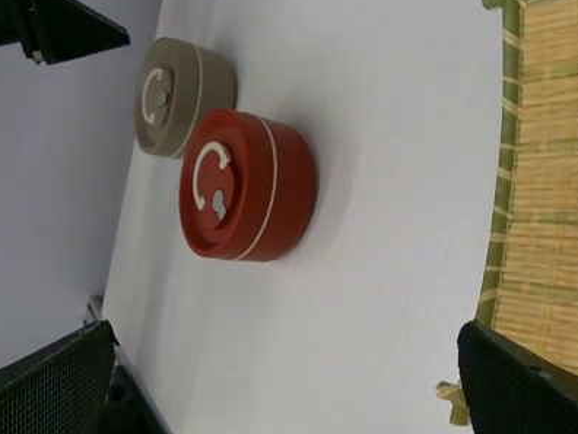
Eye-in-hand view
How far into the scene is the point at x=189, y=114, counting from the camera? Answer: I'd say 582 mm.
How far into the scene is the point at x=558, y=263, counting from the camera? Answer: I'd say 258 mm.
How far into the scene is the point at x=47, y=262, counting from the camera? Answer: I'd say 881 mm.
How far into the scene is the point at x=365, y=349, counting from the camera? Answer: I'd say 367 mm.
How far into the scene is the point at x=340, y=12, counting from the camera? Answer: I'd say 441 mm.
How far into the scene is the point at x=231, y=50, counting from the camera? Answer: I'd say 595 mm.
